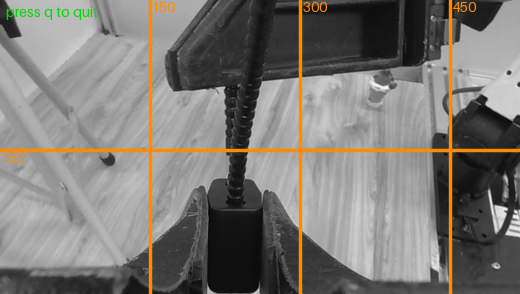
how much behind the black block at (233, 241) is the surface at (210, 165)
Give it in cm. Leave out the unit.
47.2

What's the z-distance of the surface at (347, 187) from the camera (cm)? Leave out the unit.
56.4

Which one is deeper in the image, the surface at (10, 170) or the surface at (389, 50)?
surface at (10, 170)

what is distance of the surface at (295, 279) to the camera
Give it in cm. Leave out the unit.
6.8

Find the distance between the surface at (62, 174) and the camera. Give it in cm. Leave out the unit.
36.1

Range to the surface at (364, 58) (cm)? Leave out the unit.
14.3

